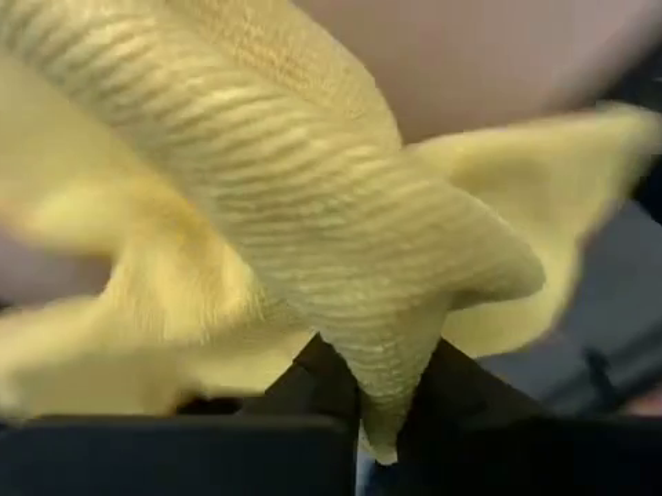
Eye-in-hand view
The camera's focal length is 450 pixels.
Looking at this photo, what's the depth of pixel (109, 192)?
4.9 in from the camera.

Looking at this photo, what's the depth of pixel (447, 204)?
3.0 in from the camera.

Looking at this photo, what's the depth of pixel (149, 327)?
5.2 in from the camera.

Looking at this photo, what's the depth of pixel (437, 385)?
2.7 in from the camera.

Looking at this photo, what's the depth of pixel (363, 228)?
2.9 in from the camera.

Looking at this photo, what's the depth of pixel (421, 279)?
3.1 in from the camera.

